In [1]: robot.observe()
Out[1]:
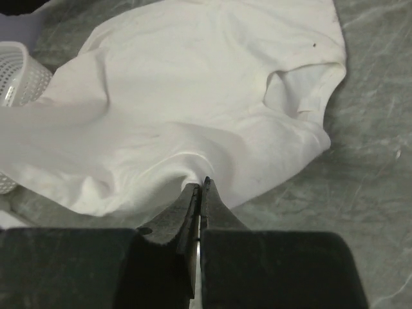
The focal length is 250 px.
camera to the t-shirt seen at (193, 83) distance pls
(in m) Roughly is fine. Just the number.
0.42
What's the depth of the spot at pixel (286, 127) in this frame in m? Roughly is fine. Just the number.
0.29
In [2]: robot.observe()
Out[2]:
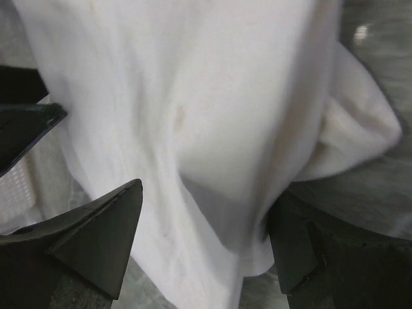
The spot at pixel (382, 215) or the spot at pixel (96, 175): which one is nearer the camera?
spot at pixel (382, 215)
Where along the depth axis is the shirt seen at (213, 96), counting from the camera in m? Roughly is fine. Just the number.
0.13
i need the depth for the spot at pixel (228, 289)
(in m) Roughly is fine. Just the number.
0.16
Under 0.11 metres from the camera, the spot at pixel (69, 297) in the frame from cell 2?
yes
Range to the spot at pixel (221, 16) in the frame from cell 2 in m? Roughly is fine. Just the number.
0.11
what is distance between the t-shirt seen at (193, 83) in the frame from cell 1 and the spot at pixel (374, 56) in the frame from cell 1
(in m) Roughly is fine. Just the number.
0.26
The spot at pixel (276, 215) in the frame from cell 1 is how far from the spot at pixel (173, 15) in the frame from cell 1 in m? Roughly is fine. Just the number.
0.41
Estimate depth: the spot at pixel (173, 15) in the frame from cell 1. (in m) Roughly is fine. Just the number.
0.48
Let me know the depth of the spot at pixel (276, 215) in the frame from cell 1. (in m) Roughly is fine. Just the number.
0.33
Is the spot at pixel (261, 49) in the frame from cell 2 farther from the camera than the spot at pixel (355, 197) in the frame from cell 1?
no
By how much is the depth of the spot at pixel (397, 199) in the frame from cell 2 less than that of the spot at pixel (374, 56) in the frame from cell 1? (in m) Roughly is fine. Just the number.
0.22
